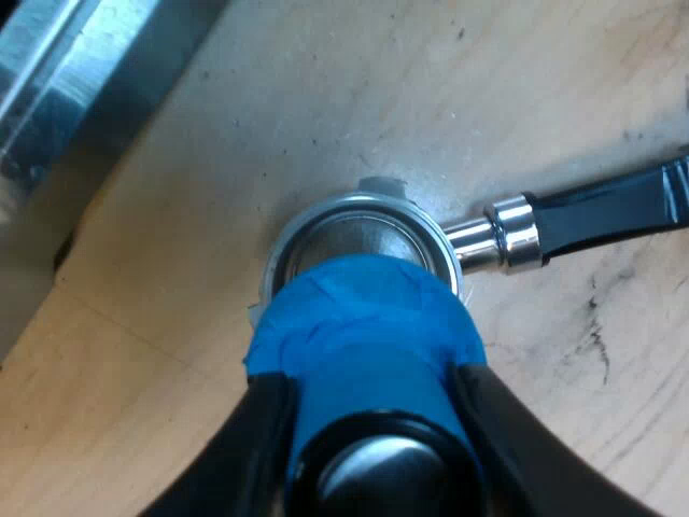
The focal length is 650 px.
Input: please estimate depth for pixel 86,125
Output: 17.3 centimetres
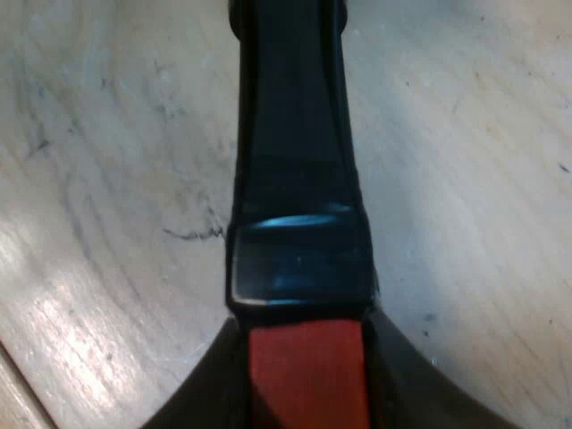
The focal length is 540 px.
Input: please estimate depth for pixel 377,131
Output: 18.8 centimetres
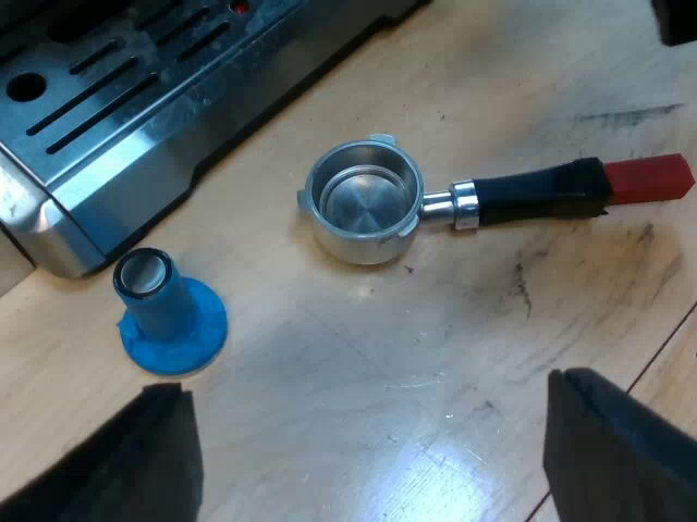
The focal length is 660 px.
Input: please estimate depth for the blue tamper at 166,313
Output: 28.7 centimetres
